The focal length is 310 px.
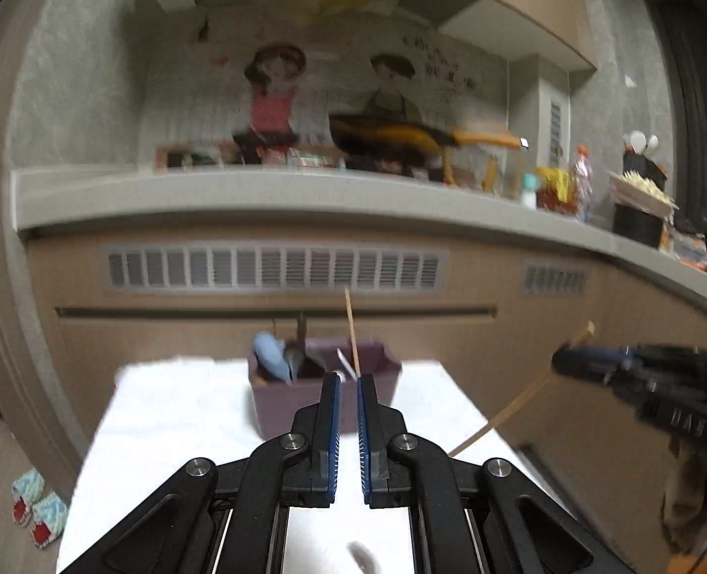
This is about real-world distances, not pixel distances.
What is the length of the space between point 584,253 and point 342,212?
638 mm

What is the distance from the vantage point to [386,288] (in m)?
0.509

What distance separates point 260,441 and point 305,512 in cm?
12.4

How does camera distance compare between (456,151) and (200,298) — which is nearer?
(200,298)

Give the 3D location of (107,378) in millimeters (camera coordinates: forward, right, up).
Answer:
(434, -485, -175)

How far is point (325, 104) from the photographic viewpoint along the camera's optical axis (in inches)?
34.69

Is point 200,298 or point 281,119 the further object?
point 281,119

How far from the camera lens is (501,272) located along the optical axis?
56.2cm

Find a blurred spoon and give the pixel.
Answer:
(370,570)

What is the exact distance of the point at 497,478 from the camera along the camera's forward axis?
0.196 ft

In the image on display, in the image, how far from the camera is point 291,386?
329mm

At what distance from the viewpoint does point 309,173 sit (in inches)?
15.58

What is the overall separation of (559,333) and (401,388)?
514 mm

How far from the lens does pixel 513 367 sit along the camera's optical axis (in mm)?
669

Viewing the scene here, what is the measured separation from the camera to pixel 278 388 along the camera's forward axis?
1.067ft

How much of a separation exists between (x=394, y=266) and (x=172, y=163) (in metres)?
0.513

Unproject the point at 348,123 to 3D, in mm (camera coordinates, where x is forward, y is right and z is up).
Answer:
(625, -9, 373)

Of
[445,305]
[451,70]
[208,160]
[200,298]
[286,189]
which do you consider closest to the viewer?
[286,189]
